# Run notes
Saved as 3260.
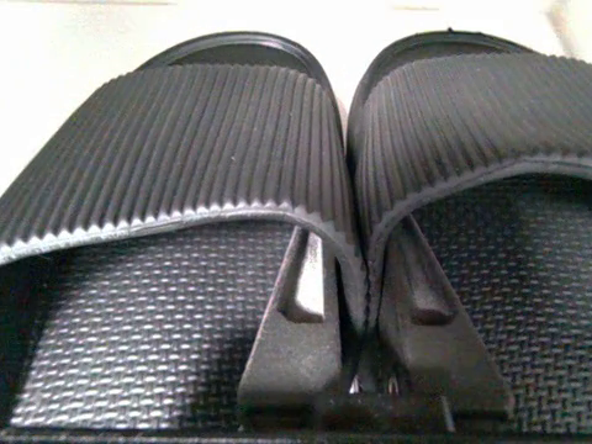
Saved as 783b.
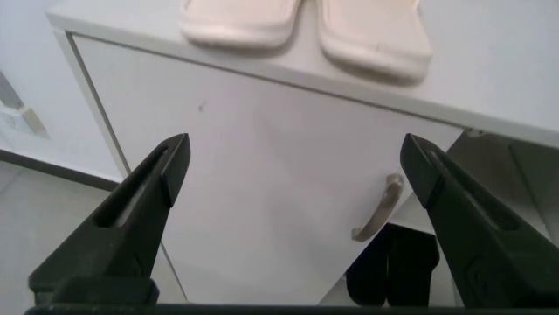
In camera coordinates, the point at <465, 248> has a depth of 8.6 cm.
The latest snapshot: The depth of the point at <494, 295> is 7.4 cm.
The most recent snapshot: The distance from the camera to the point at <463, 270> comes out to 8.6 cm.
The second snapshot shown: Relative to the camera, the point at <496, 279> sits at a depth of 7.4 cm.
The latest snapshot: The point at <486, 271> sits 7.8 cm from the camera.
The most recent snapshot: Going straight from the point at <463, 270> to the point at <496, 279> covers 1.3 cm.
